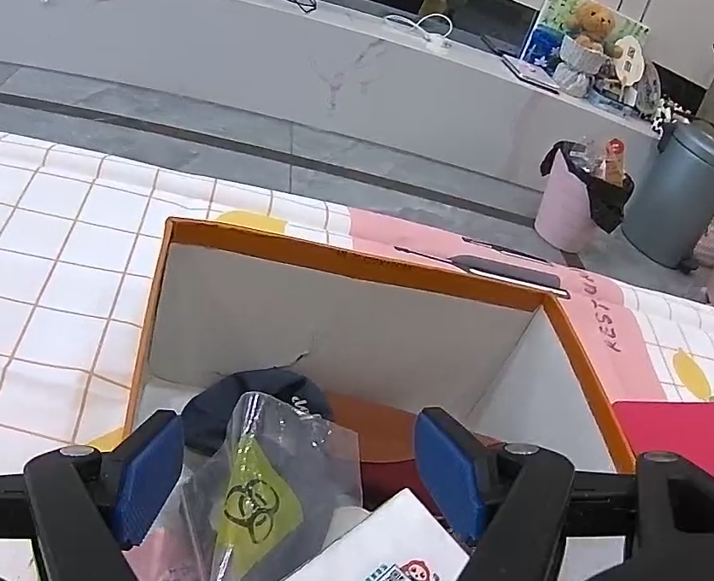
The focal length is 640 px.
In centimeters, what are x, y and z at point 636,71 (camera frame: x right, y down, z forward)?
(88.5, -67.0, 178.1)

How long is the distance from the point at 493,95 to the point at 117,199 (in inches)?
54.34

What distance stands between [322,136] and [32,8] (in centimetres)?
84.7

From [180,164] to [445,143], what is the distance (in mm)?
748

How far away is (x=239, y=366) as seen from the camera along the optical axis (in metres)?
0.346

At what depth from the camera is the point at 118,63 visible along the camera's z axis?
1.501 meters

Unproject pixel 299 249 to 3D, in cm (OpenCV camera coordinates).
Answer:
(-2.8, -2.0, 30.7)

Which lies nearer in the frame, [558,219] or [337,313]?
[337,313]

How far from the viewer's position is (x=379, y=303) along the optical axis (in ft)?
1.088

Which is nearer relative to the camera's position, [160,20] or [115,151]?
[115,151]

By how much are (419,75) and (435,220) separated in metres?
0.406

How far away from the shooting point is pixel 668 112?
1830 millimetres

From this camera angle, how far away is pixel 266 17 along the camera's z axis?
1474mm

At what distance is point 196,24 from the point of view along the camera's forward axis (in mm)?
1464

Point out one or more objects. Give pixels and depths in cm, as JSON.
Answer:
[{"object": "TV bench", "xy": [125, 0], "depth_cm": 140.5}, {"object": "white tissue pack", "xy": [382, 564], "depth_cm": 24.7}, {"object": "pink mat", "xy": [621, 333], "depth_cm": 55.3}, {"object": "yellow biohazard label", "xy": [254, 500], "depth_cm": 23.2}, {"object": "orange-rimmed cardboard box", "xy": [339, 256], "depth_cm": 31.2}]

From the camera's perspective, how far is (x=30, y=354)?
0.327m

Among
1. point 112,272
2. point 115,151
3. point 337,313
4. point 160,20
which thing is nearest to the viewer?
point 337,313

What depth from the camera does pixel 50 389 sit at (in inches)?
12.37
